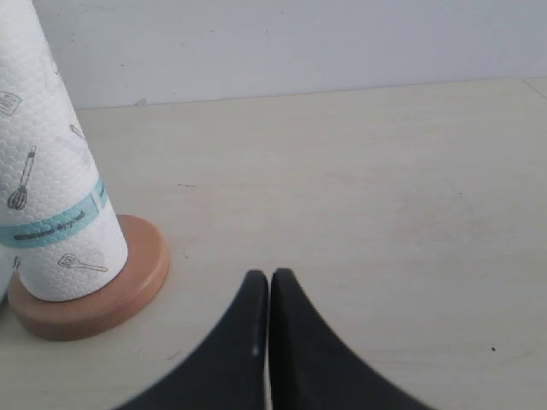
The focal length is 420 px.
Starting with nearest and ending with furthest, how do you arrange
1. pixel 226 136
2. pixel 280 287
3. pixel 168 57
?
pixel 280 287, pixel 226 136, pixel 168 57

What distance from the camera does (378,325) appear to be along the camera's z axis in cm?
30.5

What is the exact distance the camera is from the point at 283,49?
24.47 inches

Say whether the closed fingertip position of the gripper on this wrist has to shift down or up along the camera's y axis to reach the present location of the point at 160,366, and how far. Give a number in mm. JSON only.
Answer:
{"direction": "down", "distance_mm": 92}

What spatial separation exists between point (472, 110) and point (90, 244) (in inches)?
19.53

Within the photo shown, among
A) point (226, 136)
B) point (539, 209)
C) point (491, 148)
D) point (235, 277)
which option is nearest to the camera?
point (235, 277)

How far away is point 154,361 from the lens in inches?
11.70

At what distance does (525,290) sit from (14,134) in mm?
359

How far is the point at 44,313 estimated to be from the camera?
31.9cm

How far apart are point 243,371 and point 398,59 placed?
2.066 ft

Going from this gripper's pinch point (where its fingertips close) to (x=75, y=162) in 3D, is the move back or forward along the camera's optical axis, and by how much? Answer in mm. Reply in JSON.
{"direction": "forward", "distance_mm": 152}

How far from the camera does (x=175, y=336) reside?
31.2 centimetres

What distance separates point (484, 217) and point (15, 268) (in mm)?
389

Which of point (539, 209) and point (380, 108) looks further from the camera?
point (380, 108)

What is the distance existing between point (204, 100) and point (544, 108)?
47.9cm

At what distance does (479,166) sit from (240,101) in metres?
0.36

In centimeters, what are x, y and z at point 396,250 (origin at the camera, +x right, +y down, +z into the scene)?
(10.7, 5.5, 36.5)

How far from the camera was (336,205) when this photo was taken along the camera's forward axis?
0.42 m

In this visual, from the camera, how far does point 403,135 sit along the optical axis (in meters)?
0.53

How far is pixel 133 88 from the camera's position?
66.4cm

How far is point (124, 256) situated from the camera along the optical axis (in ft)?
1.14

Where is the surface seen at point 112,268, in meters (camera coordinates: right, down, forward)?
(-0.125, 0.064, 0.332)

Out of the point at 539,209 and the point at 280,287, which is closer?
the point at 280,287

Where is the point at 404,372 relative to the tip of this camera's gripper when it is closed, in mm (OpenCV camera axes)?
(86, 88, 155)

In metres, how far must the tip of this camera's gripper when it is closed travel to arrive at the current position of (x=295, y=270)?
0.24

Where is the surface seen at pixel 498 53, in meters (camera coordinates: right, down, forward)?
(0.329, -0.195, 0.619)

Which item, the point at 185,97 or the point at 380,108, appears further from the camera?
the point at 185,97
